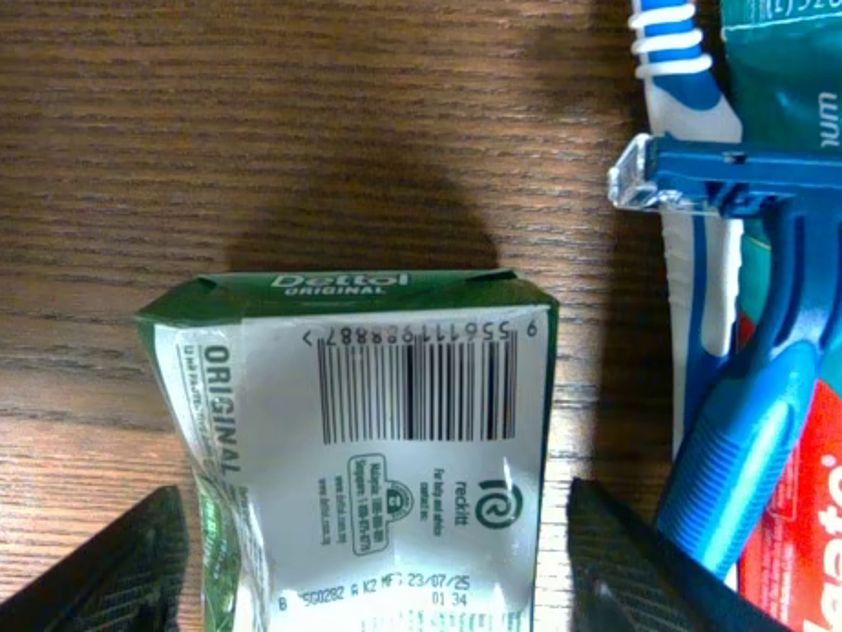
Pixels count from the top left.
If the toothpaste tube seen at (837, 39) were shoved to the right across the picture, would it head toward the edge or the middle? the edge
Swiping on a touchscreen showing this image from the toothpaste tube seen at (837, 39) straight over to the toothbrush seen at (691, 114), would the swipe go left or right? left
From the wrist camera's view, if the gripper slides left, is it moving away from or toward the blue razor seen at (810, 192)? away from
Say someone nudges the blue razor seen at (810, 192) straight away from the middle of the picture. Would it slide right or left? right
